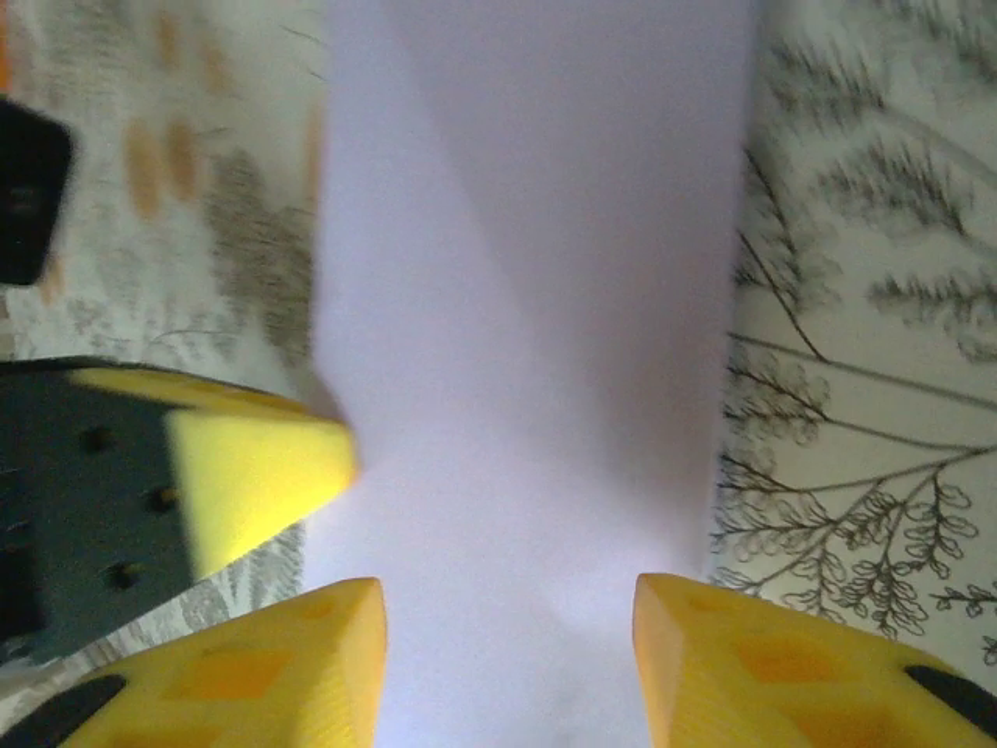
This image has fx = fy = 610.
Tool tip moves 8 cm along its heading. Still short of the paper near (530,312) afterwards?
(A) No (B) Yes
Answer:
A
The gripper needs to line up with the paper; what side-to-side move does that take?
Answer:
Right 0.4 cm
